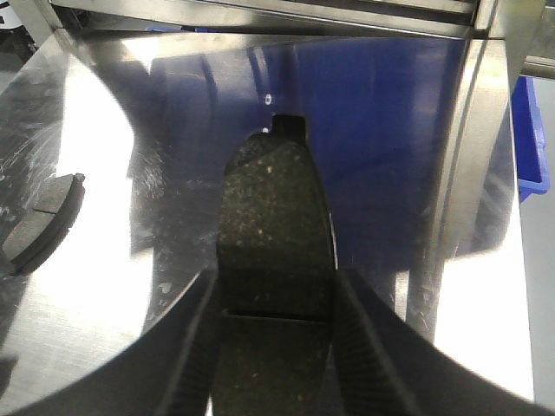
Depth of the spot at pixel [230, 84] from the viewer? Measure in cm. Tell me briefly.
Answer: 49.8 cm or so.
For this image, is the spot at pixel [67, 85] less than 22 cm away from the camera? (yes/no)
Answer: no
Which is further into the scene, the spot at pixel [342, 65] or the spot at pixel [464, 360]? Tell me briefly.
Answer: I'd go with the spot at pixel [342, 65].
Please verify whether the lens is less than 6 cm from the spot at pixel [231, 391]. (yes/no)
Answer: no
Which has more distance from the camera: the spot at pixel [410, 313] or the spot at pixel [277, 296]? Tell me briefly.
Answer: I think the spot at pixel [410, 313].
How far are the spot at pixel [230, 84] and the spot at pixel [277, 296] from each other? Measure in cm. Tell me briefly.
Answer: The distance is about 41.1 cm.
